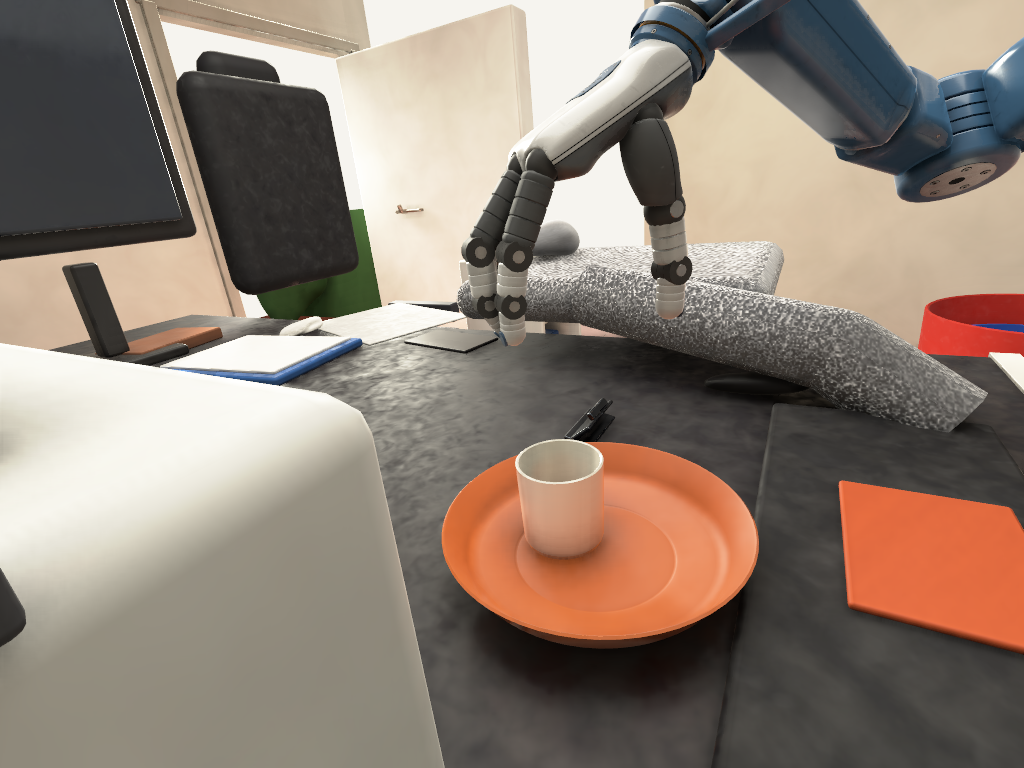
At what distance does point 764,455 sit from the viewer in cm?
60.0

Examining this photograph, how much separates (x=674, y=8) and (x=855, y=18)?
197 millimetres

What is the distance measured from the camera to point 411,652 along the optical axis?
198 mm

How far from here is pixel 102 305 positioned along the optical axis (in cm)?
127.9

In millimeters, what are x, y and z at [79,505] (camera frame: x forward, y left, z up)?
(112, 97, -27)

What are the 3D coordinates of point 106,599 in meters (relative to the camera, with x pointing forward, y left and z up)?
(0.104, 0.084, -0.045)

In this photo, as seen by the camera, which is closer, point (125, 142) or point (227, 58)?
point (125, 142)

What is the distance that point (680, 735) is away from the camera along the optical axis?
0.322 m

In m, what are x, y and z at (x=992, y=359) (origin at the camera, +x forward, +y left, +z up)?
(0.835, -0.802, 0.041)

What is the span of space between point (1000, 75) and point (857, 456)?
0.431m

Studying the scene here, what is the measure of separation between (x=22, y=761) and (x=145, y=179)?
1617 mm

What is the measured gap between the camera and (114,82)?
1235mm

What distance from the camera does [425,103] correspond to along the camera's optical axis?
144.58 inches

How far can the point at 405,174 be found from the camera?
3.975m

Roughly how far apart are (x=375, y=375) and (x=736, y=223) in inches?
117.38

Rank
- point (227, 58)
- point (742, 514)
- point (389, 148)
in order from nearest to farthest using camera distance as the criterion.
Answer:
point (742, 514) < point (227, 58) < point (389, 148)

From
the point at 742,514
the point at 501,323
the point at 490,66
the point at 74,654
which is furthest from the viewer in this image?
the point at 490,66

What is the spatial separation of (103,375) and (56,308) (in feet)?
10.708

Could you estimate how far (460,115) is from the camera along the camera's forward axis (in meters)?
3.574

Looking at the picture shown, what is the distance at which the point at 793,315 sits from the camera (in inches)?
27.89

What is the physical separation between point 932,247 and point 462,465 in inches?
132.53

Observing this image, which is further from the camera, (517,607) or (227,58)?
(227,58)

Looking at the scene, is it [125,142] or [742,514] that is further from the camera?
[125,142]
